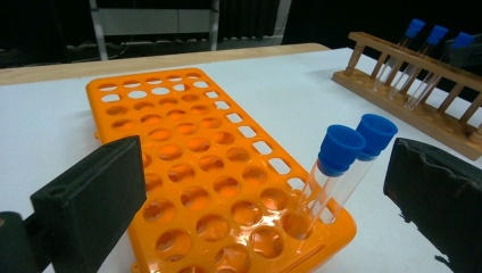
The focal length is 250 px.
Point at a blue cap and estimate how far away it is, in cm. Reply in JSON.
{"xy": [343, 142], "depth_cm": 10.6}
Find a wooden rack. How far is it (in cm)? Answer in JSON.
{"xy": [449, 129], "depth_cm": 34.3}
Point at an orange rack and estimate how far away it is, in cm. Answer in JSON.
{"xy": [222, 172], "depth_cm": 17.2}
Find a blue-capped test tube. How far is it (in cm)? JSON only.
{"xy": [417, 24], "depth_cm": 33.6}
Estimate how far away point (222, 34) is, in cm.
237.2
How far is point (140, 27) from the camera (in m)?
1.57
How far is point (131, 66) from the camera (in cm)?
42.4
